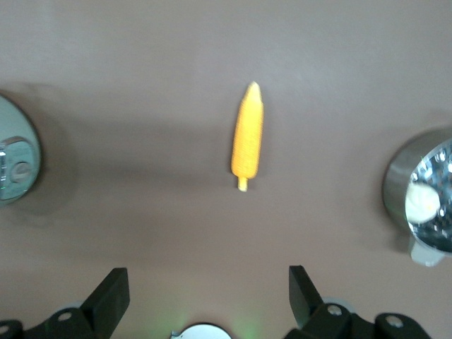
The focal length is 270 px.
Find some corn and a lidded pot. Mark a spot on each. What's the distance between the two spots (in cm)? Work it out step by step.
Corn: at (248, 135), depth ≈ 51.7 cm
Lidded pot: at (18, 162), depth ≈ 49.5 cm
Gap across the image ≈ 42.7 cm
Depth gap = 51.7 - 49.5 = 2.2 cm
Total distance = √(gap across the image² + depth gap²) = √(42.7² + 2.2²) = 42.8 cm
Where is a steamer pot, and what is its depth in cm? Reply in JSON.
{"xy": [403, 174], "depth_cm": 50.7}
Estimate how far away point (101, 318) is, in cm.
11.8
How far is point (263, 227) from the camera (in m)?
0.603
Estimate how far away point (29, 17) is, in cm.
51.3
